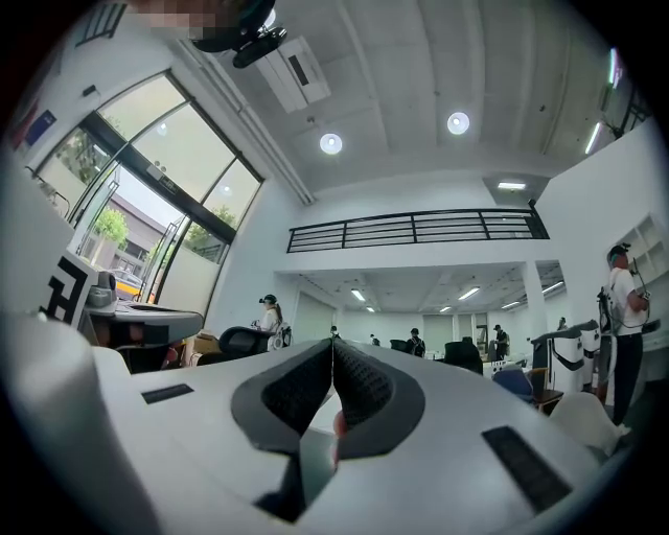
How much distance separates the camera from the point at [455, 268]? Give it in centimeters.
~230.9 centimeters
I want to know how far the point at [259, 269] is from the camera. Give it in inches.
~124.3 inches
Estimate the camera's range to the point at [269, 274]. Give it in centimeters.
~339.8 centimeters
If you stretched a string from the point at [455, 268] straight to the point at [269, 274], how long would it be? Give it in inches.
~145.9 inches
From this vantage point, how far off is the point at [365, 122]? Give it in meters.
~3.151 meters
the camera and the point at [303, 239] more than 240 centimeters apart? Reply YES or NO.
YES
